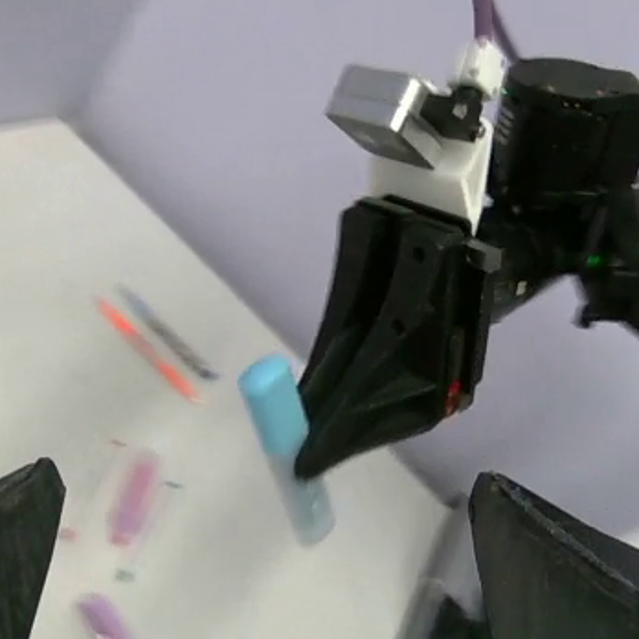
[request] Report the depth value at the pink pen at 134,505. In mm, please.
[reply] 613 mm
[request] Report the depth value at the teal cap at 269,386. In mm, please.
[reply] 284 mm
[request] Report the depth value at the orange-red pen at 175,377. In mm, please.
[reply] 740 mm
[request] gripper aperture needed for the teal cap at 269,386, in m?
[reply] 0.022 m
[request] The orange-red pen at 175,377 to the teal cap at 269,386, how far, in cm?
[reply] 47.0 cm
